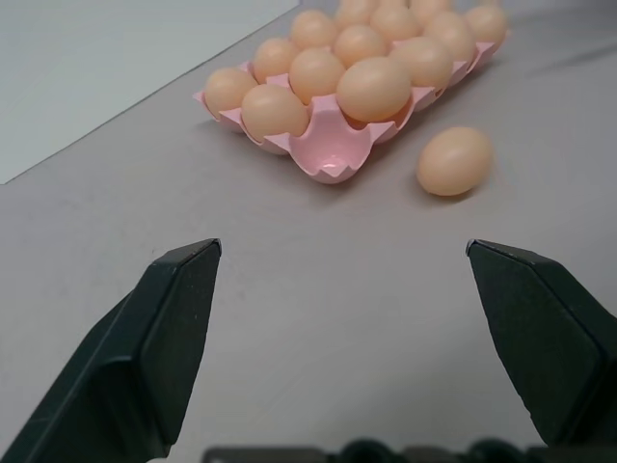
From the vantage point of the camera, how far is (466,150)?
0.202 meters

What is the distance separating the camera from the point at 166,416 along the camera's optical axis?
0.066 metres

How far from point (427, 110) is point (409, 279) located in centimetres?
15.4

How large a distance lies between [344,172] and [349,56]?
103mm

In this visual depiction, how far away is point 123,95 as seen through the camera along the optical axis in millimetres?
330

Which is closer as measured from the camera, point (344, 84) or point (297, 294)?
point (297, 294)

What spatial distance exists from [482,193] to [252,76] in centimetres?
17.2

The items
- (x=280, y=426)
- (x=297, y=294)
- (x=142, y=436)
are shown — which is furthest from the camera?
(x=297, y=294)

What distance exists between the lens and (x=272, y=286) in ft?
0.631

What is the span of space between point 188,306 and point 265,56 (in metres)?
0.234

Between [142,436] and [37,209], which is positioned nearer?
[142,436]

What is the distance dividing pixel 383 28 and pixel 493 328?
0.858ft

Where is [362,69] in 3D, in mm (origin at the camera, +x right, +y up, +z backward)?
(32, 99, -226)

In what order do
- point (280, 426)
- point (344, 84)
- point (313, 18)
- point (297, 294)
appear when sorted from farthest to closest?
point (313, 18) > point (344, 84) > point (297, 294) > point (280, 426)

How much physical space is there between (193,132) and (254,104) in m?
0.080

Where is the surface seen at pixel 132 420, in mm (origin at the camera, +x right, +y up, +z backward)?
(-29, -31, -62)

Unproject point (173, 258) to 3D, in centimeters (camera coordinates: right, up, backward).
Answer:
(-2.8, -0.5, -7.8)

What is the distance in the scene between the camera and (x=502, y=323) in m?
0.087

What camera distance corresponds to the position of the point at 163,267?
74 mm

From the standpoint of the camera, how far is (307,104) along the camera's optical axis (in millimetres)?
251

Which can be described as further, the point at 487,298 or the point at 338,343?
the point at 338,343

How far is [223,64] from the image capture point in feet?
1.162

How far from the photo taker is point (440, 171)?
20.4 centimetres
